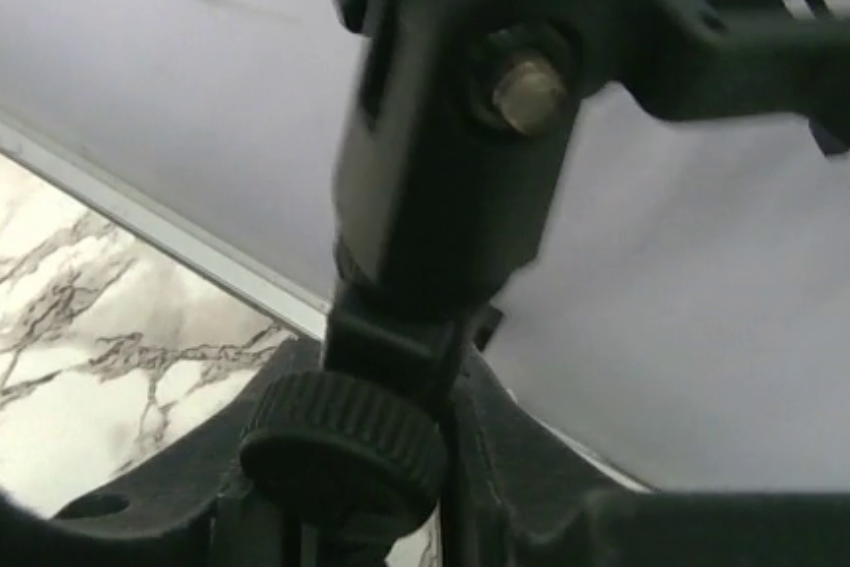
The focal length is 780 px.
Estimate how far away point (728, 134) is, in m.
0.178
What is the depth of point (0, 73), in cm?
28.4
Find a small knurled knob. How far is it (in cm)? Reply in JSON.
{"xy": [339, 449], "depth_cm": 9.1}
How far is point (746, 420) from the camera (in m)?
0.241
